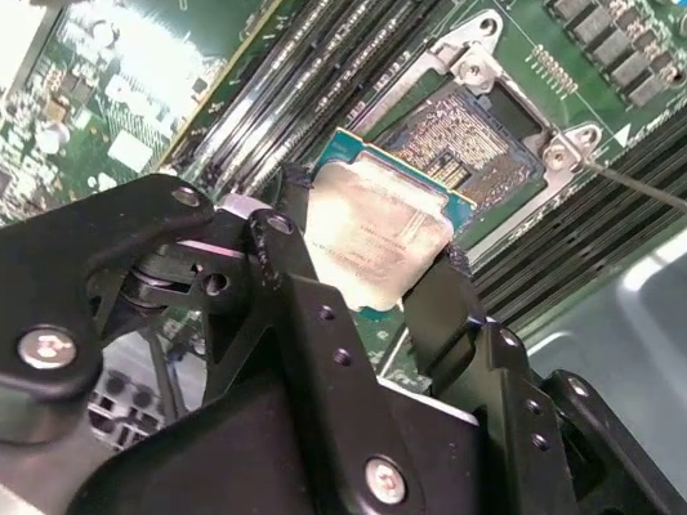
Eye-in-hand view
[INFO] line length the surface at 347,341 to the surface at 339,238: 6.6 cm.
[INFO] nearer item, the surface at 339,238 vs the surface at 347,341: The surface at 347,341.
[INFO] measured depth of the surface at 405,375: 25.6 cm.
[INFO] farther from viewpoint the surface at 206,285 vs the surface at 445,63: The surface at 445,63.
